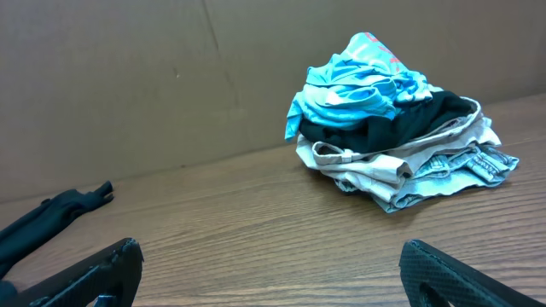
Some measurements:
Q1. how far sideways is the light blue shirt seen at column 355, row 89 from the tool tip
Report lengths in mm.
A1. Right by 118 millimetres.

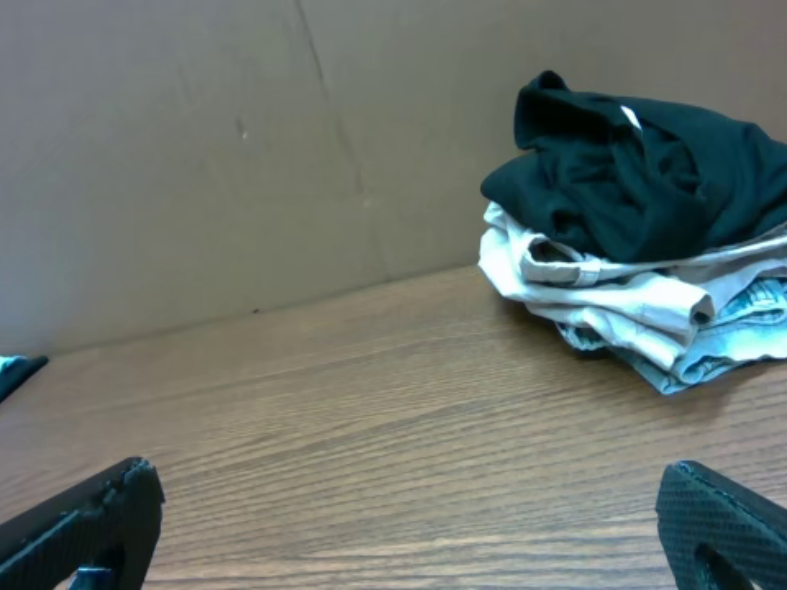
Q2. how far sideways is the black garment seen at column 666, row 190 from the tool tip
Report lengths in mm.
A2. Right by 163 millimetres.

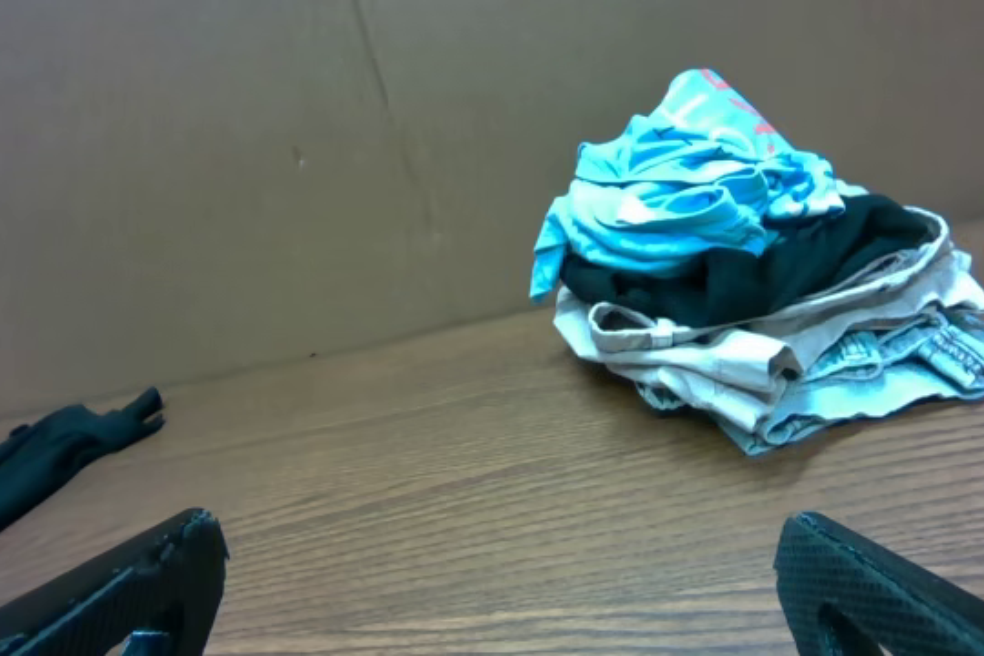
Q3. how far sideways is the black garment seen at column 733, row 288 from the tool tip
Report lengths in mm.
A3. Right by 134 millimetres.

